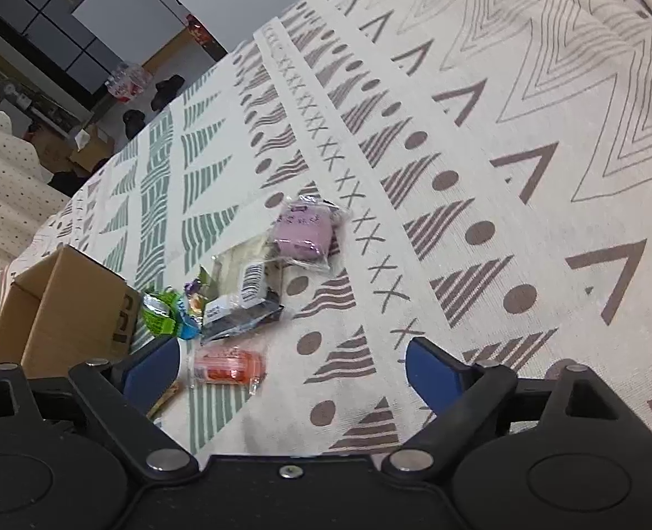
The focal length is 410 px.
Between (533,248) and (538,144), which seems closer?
(533,248)

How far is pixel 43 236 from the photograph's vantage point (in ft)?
2.214

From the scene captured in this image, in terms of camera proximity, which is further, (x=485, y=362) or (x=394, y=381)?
(x=394, y=381)

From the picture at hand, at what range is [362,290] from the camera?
0.808 feet

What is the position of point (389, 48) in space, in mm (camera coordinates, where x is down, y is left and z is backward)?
(-199, -63, -344)

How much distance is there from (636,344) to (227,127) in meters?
0.437

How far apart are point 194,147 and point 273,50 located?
0.521ft

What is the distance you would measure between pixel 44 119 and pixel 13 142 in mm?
2185

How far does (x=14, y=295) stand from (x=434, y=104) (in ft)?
1.533

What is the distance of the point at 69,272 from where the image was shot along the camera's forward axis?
30.6 cm

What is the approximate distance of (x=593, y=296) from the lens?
0.163 m

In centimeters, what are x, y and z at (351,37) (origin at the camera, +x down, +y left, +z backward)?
(-23.7, -3.0, -38.8)

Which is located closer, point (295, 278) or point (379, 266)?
point (379, 266)

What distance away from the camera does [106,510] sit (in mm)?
42

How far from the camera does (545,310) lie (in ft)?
0.578

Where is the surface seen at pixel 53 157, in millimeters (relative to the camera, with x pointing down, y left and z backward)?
(-567, 1462, -1825)

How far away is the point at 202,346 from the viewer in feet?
0.915

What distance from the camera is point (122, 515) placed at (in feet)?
0.140

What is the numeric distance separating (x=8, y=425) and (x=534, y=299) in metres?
0.202

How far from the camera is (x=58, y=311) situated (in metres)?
0.286

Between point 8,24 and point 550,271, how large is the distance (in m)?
3.674

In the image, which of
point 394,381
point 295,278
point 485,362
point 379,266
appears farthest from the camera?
point 295,278

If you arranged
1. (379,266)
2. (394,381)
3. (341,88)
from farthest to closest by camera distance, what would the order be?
(341,88), (379,266), (394,381)
